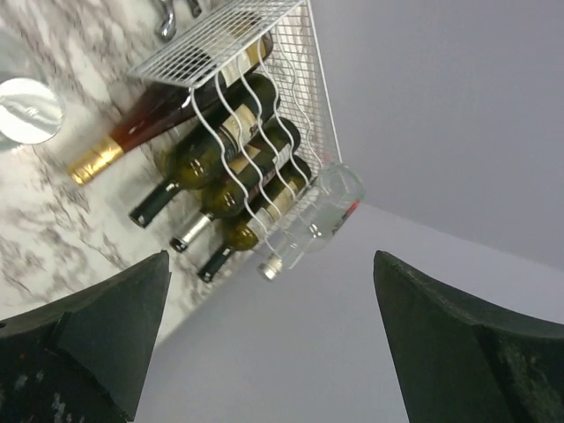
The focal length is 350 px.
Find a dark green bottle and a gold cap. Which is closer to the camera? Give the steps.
Dark green bottle: pixel (195, 163), depth: about 47.9 cm
Gold cap: pixel (107, 152), depth: about 40.1 cm
Depths: 40.1 < 47.9
Closer to the camera: gold cap
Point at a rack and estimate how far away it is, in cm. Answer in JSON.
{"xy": [293, 66], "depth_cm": 64.2}
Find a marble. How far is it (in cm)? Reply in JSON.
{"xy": [69, 237], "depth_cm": 44.4}
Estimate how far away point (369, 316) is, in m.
0.65
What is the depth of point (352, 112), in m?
0.74
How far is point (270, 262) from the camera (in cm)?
55.8
